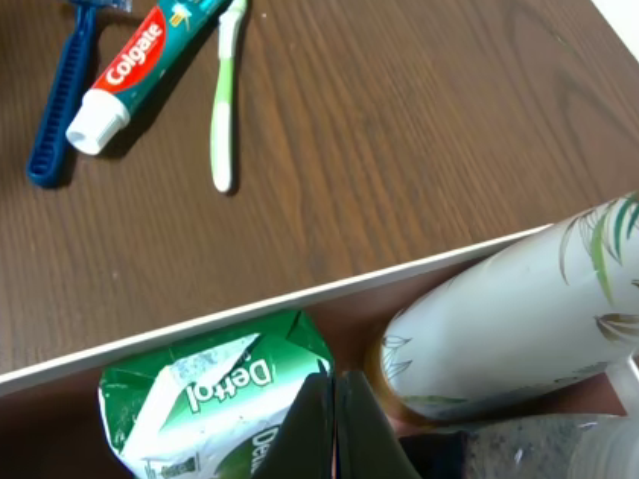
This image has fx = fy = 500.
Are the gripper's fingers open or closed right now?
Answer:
Closed
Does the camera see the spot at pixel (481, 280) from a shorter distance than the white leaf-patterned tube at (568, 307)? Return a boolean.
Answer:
false
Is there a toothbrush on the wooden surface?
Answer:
Yes, there is.
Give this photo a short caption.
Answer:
Toiletries on and beside a wooden surface
